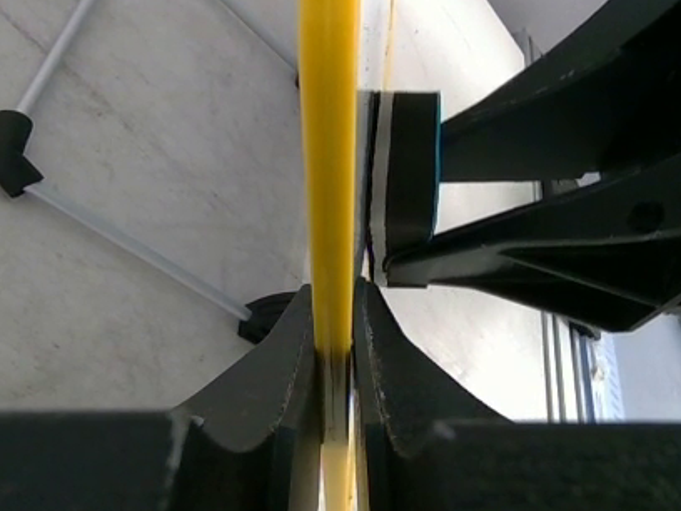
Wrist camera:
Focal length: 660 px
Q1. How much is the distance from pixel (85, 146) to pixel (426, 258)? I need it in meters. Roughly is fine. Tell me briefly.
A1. A straight line from pixel (85, 146) to pixel (426, 258) would be 0.12 meters long.

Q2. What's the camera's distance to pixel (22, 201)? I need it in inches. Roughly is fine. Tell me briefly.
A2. In camera coordinates, pixel (22, 201) has a depth of 7 inches.

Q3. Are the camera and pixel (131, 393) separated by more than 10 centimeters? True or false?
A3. True

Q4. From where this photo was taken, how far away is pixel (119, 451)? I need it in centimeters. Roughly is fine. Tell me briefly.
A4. Pixel (119, 451) lies at roughly 3 centimeters from the camera.

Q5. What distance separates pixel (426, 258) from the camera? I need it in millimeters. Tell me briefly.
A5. The camera is separated from pixel (426, 258) by 191 millimeters.

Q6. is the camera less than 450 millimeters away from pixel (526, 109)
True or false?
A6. True

